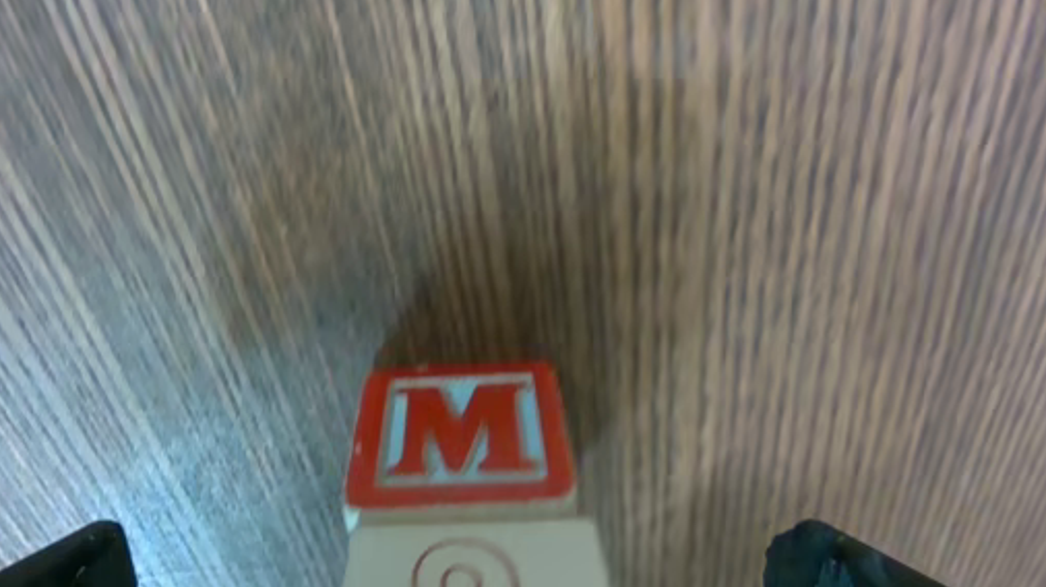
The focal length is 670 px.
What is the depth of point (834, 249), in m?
0.100
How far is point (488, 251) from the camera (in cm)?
9.9
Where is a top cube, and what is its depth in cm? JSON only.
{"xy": [464, 449], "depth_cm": 9.2}
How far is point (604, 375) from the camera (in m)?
0.112
